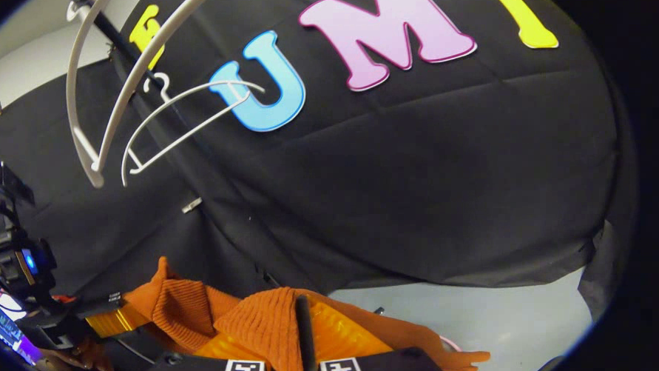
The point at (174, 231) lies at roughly 84 cm from the camera.
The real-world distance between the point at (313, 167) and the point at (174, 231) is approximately 69 cm.
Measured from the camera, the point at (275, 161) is 74 cm away.
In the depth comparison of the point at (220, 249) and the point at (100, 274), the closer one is the point at (100, 274).
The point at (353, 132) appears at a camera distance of 60 cm.
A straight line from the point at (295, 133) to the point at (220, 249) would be 73 cm long.
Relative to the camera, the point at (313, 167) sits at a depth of 71 cm.
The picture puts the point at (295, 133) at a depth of 66 cm.
